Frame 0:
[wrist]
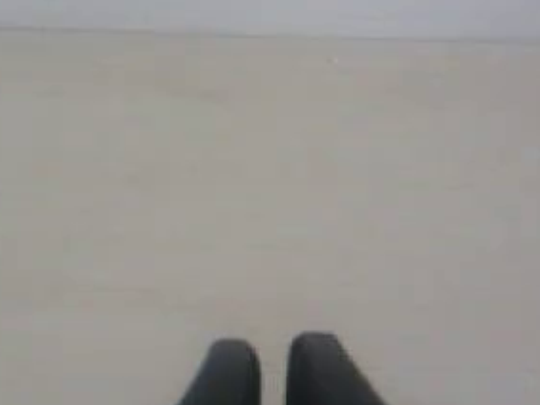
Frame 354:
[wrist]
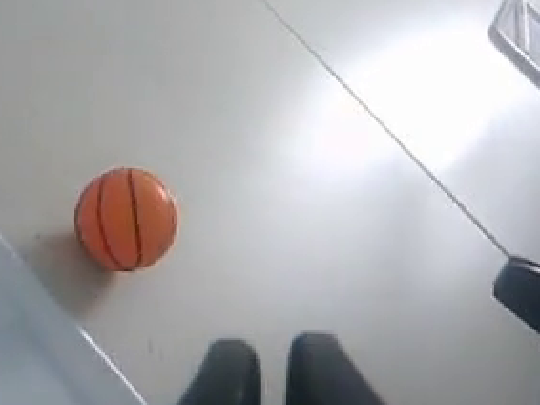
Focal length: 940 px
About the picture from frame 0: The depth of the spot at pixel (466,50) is 26 inches.
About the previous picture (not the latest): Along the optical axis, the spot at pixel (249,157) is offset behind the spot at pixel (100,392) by 6 inches.
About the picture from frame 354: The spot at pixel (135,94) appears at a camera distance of 27 inches.
